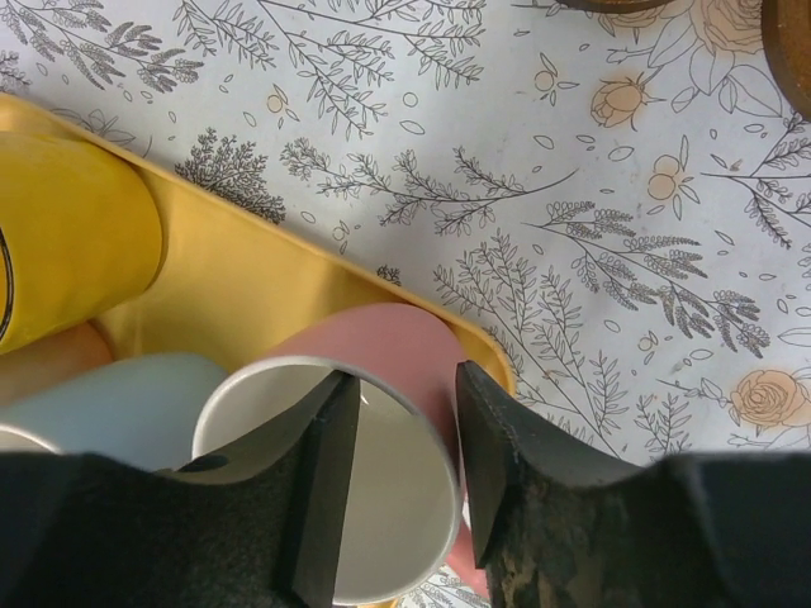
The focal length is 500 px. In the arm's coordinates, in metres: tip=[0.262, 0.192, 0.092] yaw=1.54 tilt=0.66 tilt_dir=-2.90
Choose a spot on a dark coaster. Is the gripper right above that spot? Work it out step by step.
Dark coaster: at (788, 38)
Spot straight below the gripper: (407, 371)
Gap right in the image ≈ 0.120 m
Gap up in the image ≈ 0.105 m
Image right, in the arm's axes = (cos(yaw), sin(yaw)) = (cos(1.54), sin(1.54)) = (0.031, 1.000)
Image up, in the arm's axes = (-sin(yaw), cos(yaw)) = (-1.000, 0.031)
Move = gap right × image right + gap up × image up = 0.120 × (0.031, 1.000) + 0.105 × (-1.000, 0.031) = (-0.101, 0.123) m
Target = tip + move = (0.262, 0.192) + (-0.101, 0.123) = (0.161, 0.315) m
Length of the move = √((-0.101)² + 0.123²) = 0.159 m
Lined up (within 0.02 m)? 0.159 ≥ 0.02, so no
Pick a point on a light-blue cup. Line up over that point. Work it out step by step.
Light-blue cup: at (115, 405)
Spot straight below the gripper: (407, 371)
Gap right in the image ≈ -0.116 m
Gap up in the image ≈ -0.027 m
Image right, in the arm's axes = (cos(yaw), sin(yaw)) = (cos(1.54), sin(1.54)) = (0.031, 1.000)
Image up, in the arm's axes = (-sin(yaw), cos(yaw)) = (-1.000, 0.031)
Move = gap right × image right + gap up × image up = -0.116 × (0.031, 1.000) + (-0.027) × (-1.000, 0.031) = (0.023, -0.117) m
Target = tip + move = (0.262, 0.192) + (0.023, -0.117) = (0.285, 0.075) m
Length of the move = √(0.023² + (-0.117)²) = 0.119 m
Lined up before moving (within 0.02 m)? 0.119 ≥ 0.02, so no
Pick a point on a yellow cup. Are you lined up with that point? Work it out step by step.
Yellow cup: at (76, 242)
Spot straight below the gripper: (407, 371)
Gap right in the image ≈ -0.137 m
Gap up in the image ≈ 0.034 m
Image right, in the arm's axes = (cos(yaw), sin(yaw)) = (cos(1.54), sin(1.54)) = (0.031, 1.000)
Image up, in the arm's axes = (-sin(yaw), cos(yaw)) = (-1.000, 0.031)
Move = gap right × image right + gap up × image up = -0.137 × (0.031, 1.000) + 0.034 × (-1.000, 0.031) = (-0.038, -0.136) m
Target = tip + move = (0.262, 0.192) + (-0.038, -0.136) = (0.224, 0.056) m
Length of the move = √((-0.038)² + (-0.136)²) = 0.141 m
Lined up (within 0.02 m)? 0.141 ≥ 0.02, so no
